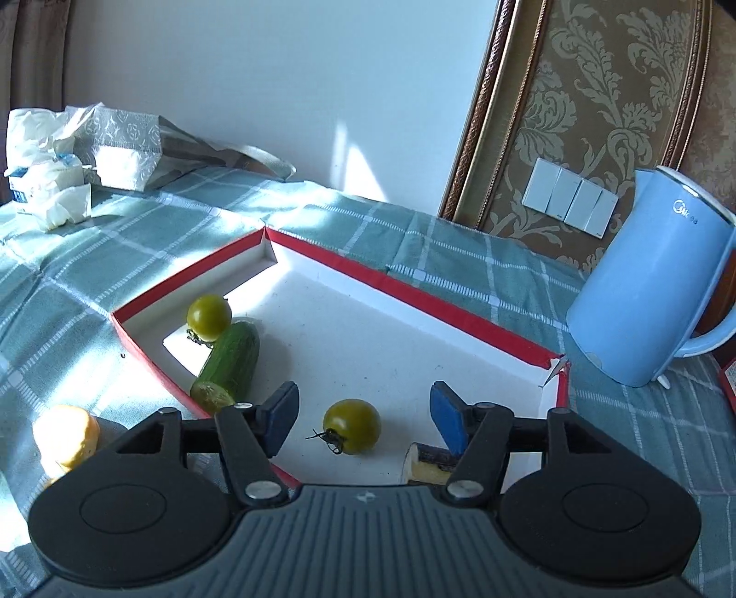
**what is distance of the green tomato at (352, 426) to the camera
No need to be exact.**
Measured from the camera, the green tomato at (352, 426) is 19 cm away.

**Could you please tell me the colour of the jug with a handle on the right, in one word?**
Blue

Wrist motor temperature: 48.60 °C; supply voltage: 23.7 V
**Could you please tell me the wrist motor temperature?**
48.60 °C

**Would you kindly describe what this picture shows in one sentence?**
A robot gripper faces a shallow white box with red edges that holds two green tomatoes, a piece of cucumber and another cut item, on a table covered with a checked cloth beside a jug and some crumpled packaging.

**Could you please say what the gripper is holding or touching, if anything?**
The gripper does not appear to be holding anything.

